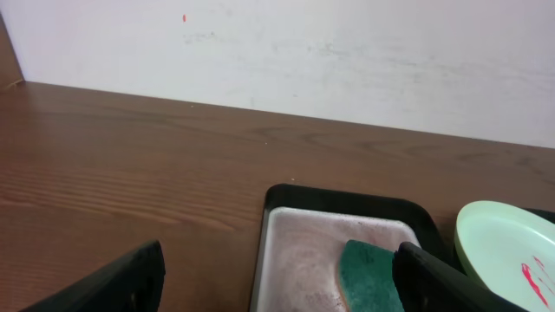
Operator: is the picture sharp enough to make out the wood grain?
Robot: yes, the grain lines are visible, though the image is a bit soft overall.
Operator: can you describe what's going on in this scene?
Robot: a brown wooden surface sits against a plain white wall with a few small marks on it. toward the bottom right there's a dark-rimmed tray with a pale inside holding a dark green item, and next to it a pale round dish with red marks. two black gripper fingers poke in from the bottom edge.
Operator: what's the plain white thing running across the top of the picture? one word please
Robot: wall
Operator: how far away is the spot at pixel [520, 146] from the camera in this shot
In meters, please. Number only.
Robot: 0.620
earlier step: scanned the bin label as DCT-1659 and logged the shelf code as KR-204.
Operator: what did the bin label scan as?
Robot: the bin label scanned as DCT-1659.
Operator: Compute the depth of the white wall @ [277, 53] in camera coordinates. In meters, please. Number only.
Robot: 0.545
